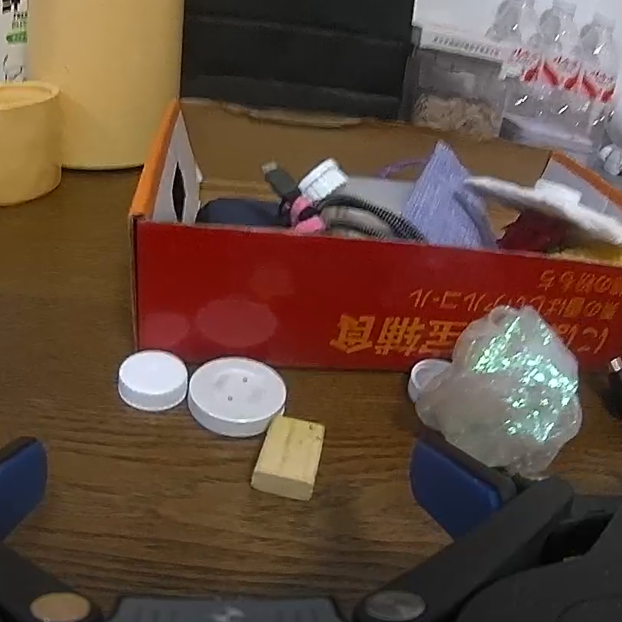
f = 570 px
> Rotate the picture so its left edge becomes the top. Is the yellow thermos now above or below the wooden block located at [288, 457]?
above
> Knock the yellow thermos into the wooden block located at [288, 457]: which way does the wooden block located at [288, 457] go on camera, right or left?
right
> Which of the yellow thermos or the wooden block located at [288, 457] leaves more empty space between itself and the top of the image?
the wooden block
